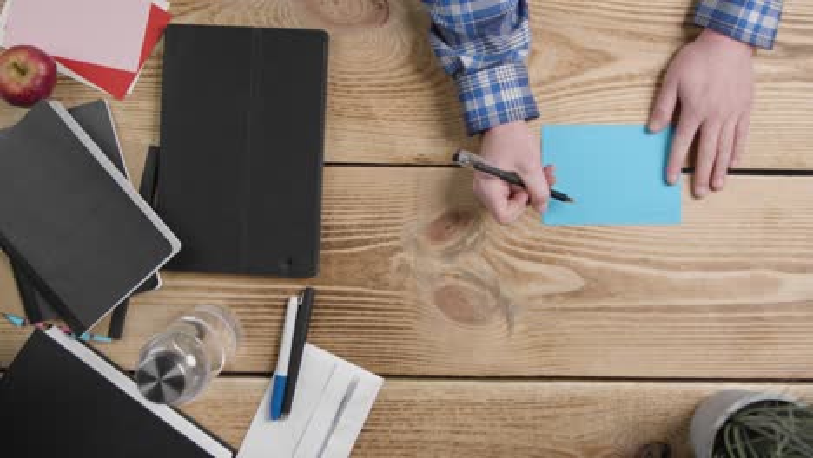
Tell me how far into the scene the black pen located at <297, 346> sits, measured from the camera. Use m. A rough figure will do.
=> Approximately 0.88 m.
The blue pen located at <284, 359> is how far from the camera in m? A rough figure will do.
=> Approximately 0.88 m.
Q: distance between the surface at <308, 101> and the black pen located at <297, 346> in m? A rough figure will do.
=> Approximately 0.26 m.
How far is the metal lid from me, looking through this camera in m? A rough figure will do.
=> Approximately 0.82 m.
